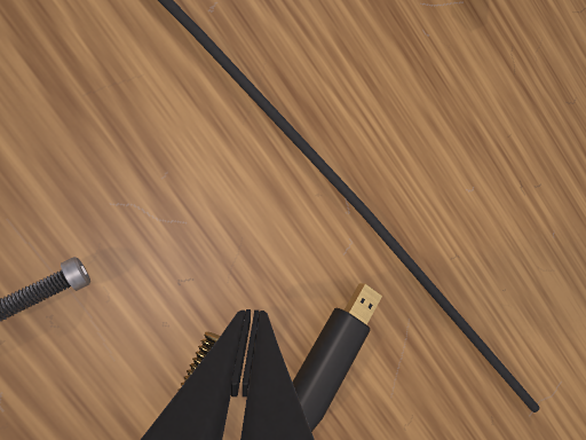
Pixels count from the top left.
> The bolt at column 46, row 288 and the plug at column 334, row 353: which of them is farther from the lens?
the plug
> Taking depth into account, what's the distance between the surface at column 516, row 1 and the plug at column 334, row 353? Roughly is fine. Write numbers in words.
seven inches
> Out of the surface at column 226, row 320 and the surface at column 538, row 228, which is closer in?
the surface at column 226, row 320
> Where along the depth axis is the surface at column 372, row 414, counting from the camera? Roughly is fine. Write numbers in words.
six inches
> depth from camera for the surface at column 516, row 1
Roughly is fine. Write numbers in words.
eight inches
